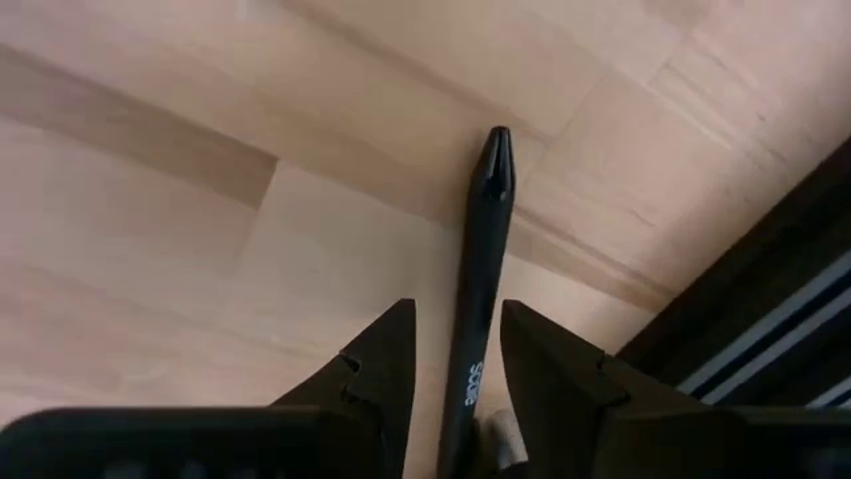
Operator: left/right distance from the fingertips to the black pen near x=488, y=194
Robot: right: 0.4 centimeters
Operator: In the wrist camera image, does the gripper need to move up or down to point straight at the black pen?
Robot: up
